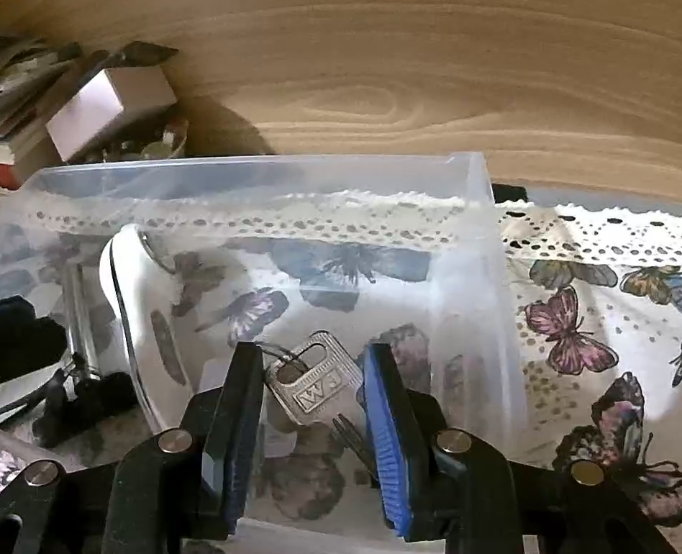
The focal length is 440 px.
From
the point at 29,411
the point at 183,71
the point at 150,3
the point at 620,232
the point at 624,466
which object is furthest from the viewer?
the point at 183,71

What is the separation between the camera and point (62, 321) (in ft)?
0.746

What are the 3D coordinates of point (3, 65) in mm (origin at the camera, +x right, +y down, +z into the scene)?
(-262, -164, 244)

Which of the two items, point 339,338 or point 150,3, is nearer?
point 339,338

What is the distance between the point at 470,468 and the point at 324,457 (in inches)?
4.33

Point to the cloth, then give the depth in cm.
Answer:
(680,349), 18.1 cm

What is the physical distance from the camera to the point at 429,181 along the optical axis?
20.3 centimetres

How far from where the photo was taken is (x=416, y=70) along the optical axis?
267mm

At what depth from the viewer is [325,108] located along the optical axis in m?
0.299

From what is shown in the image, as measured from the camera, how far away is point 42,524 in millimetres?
51

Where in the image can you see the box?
(472, 234)

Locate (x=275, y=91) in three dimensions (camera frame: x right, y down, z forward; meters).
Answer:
(-0.045, -0.132, 0.295)

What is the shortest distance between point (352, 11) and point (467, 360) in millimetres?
217

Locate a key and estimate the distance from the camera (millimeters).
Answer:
(312, 382), 123 millimeters

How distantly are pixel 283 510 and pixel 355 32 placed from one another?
0.269 m

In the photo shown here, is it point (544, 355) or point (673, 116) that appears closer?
point (544, 355)

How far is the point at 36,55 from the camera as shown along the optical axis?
0.262 meters

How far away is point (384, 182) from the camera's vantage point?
218 mm

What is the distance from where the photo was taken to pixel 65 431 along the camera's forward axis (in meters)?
0.171

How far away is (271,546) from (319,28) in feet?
0.941
